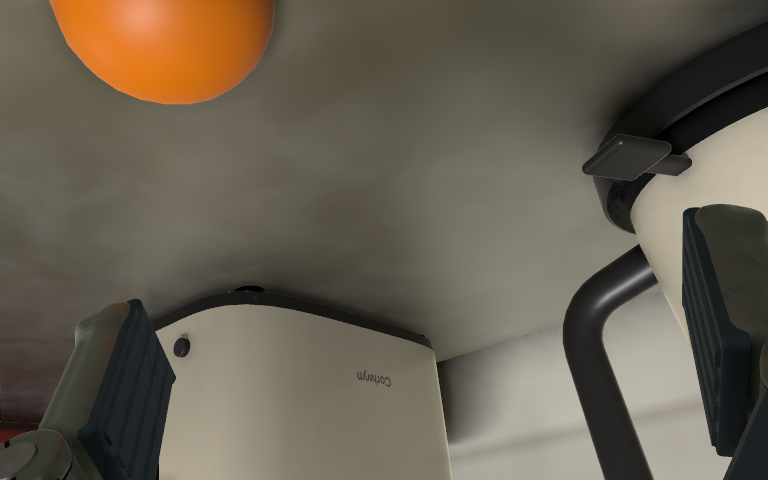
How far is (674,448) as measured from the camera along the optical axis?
52.2 centimetres

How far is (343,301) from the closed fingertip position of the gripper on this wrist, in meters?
0.358

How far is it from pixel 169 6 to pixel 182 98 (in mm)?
35

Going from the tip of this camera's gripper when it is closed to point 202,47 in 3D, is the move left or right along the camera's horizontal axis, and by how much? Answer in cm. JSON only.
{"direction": "left", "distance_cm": 6.0}

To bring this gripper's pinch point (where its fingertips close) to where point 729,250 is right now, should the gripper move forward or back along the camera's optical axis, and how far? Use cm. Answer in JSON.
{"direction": "back", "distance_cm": 2.6}

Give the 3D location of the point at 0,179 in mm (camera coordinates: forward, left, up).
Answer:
(285, 178, 28)

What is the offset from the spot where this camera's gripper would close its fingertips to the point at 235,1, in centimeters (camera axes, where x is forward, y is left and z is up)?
(6.2, 5.0, 8.8)

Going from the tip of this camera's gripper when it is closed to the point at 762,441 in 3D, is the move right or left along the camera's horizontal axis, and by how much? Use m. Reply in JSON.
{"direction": "right", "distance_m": 0.038}

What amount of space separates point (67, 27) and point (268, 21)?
62 mm

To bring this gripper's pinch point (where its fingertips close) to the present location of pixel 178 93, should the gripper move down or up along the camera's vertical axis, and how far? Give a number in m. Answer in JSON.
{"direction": "up", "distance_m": 0.063}

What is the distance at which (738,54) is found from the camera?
0.836 feet

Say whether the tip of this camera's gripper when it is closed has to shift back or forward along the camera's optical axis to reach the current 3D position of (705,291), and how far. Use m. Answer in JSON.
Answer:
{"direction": "back", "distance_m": 0.030}

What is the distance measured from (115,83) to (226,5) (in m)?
0.046

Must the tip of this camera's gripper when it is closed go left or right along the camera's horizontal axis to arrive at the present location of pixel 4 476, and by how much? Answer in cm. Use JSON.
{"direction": "left", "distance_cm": 5.8}

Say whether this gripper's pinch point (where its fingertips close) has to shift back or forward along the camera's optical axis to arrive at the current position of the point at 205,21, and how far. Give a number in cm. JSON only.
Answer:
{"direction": "forward", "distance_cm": 5.8}

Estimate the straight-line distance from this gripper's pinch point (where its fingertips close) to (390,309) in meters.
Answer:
0.387

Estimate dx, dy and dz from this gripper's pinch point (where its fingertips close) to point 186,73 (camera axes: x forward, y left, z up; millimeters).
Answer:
(68, 67, 67)

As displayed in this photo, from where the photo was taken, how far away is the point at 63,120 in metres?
0.254

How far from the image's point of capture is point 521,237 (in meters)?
0.416

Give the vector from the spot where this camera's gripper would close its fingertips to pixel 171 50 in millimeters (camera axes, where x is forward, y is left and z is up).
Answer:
(59, 69, 72)
